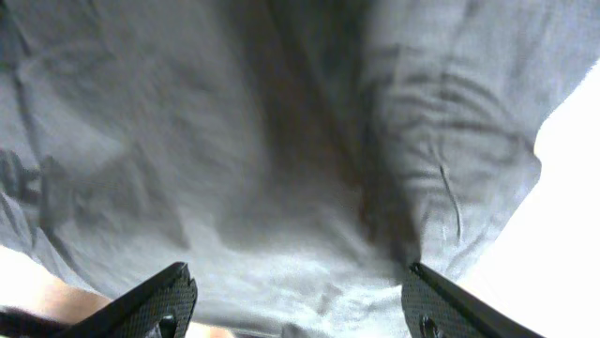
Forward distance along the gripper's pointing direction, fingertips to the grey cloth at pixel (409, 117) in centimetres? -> 4.5 centimeters
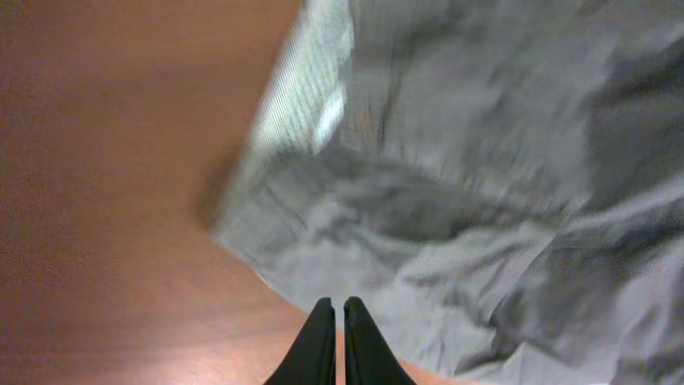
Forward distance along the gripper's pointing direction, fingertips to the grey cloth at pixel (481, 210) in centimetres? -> 20.6 centimeters
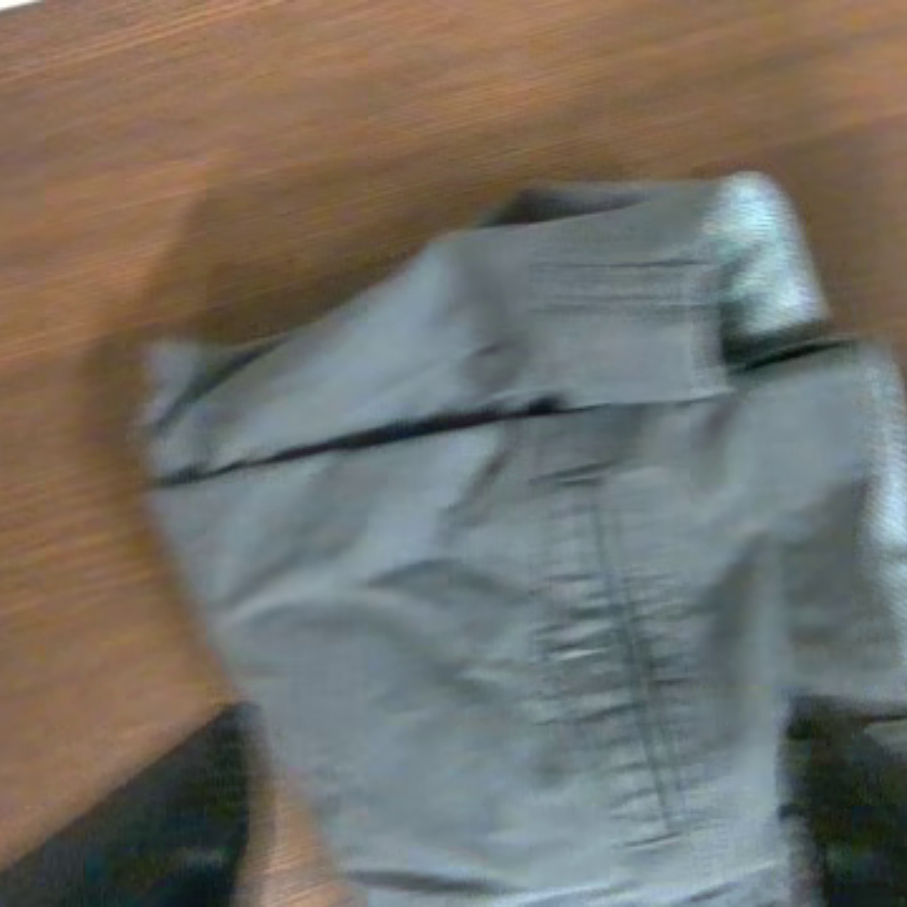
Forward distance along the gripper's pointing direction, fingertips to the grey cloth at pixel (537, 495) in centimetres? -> 19.6 centimeters
